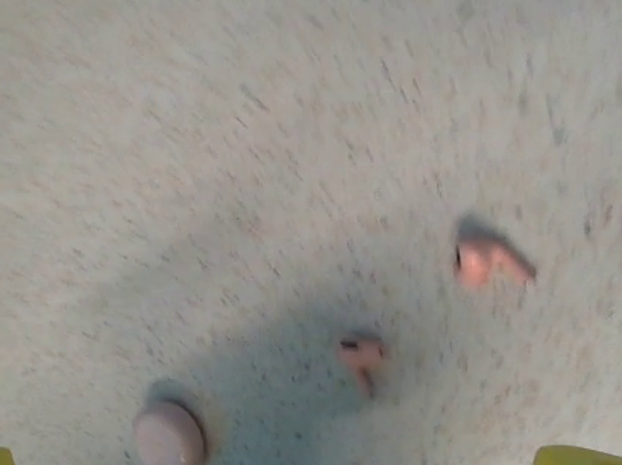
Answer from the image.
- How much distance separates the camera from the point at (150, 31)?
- ~0.318 meters.
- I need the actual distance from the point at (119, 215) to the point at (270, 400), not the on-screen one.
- ~0.143 meters.
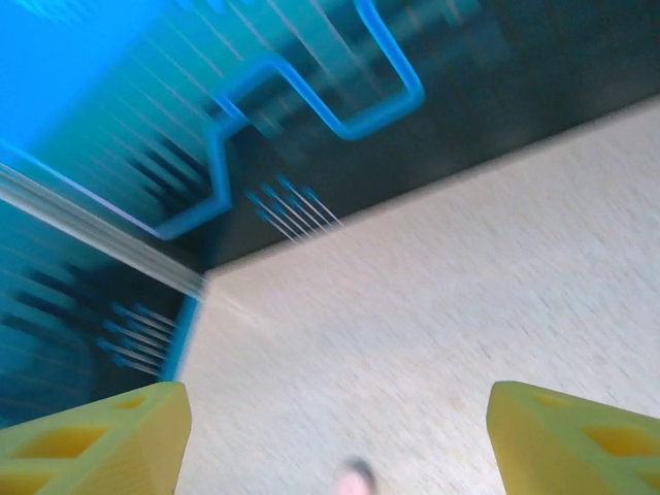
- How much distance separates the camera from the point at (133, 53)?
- ~0.492 meters.
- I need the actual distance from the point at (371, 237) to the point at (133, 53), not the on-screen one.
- ~0.407 meters.
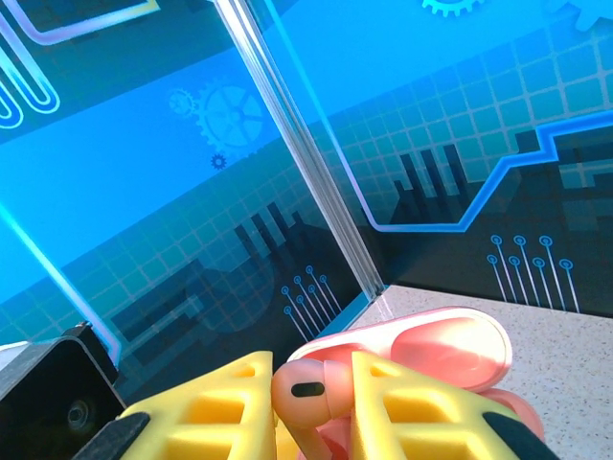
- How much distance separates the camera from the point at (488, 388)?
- ~0.096 meters.
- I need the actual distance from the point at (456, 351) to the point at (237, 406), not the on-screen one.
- ~0.058 meters.
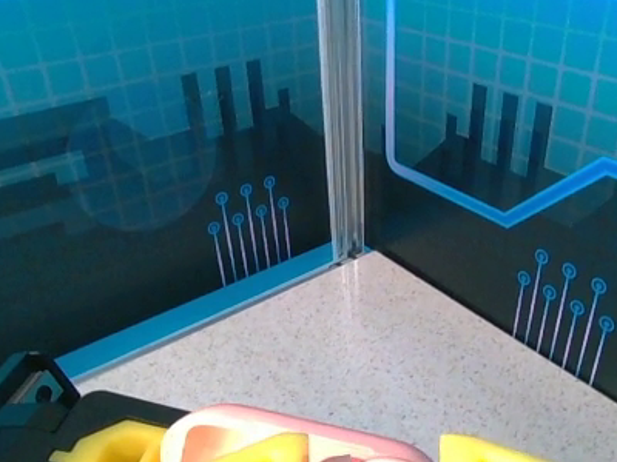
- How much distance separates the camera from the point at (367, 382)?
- ~0.684 meters.
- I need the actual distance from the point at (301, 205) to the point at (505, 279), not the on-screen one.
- ~0.327 meters.
